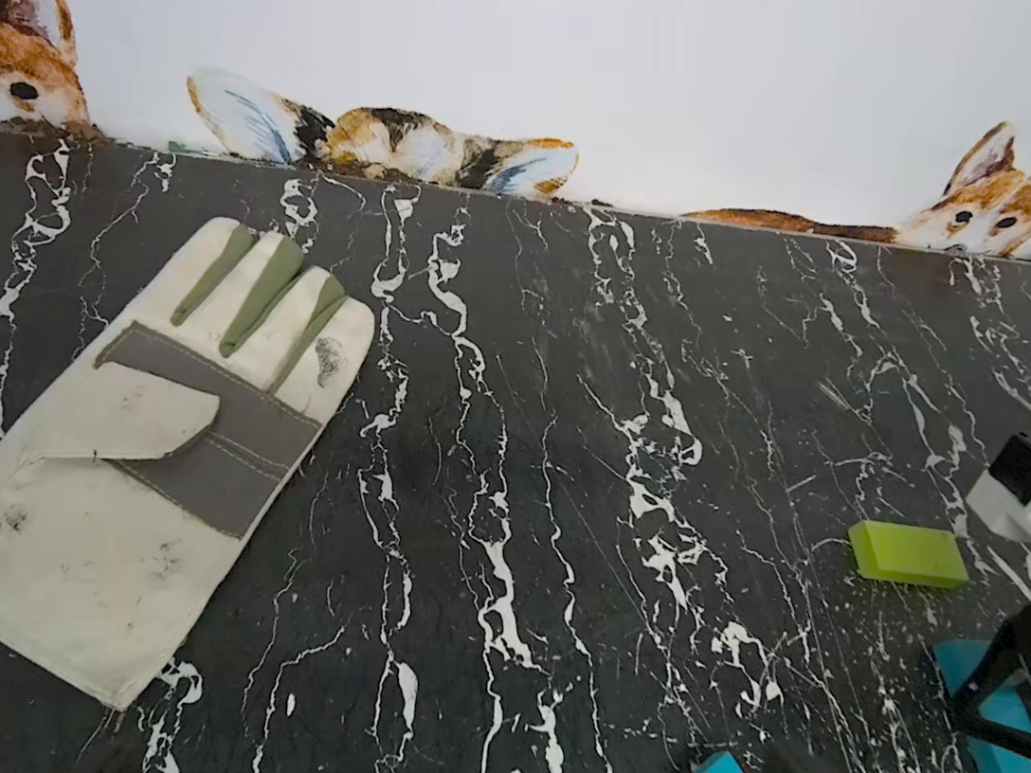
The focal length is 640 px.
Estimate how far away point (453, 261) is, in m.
0.45
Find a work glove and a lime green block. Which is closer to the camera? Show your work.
Work glove: pixel (88, 542), depth ≈ 30.1 cm
Lime green block: pixel (910, 554), depth ≈ 37.6 cm
Comparison: 30.1 < 37.6
Closer to the camera: work glove
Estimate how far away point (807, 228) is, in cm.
57.1
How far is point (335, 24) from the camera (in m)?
0.42
